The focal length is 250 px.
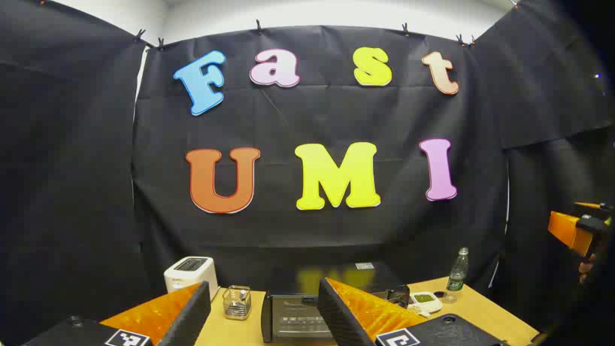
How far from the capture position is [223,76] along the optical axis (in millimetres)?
924

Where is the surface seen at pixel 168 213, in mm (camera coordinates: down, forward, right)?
(185, 822, -547)

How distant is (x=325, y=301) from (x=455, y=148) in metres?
1.039

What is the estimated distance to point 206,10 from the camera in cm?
110.5

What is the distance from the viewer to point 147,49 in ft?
2.858

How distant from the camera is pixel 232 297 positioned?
0.580m

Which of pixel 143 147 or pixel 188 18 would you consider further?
pixel 188 18

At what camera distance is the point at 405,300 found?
0.422 m

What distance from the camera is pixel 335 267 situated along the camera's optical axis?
600mm

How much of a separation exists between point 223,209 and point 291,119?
48.3 centimetres

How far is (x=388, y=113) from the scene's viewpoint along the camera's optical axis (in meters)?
0.963

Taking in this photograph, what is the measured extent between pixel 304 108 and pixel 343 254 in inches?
26.44

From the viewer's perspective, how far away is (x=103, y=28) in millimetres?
557

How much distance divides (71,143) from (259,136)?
73.0 centimetres

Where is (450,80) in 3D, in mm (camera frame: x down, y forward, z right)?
(-522, 967, 743)

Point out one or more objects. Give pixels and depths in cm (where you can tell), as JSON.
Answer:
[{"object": "small clear glass cup", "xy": [237, 302]}, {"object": "clear plastic bottle", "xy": [456, 272]}, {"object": "white divided dish", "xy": [425, 301], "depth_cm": 57.3}, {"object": "black electric oven", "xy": [301, 317], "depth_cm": 42.6}, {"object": "white boxy toaster", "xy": [191, 274], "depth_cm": 55.2}]

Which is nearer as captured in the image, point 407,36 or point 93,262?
point 93,262

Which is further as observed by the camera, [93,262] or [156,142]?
[156,142]
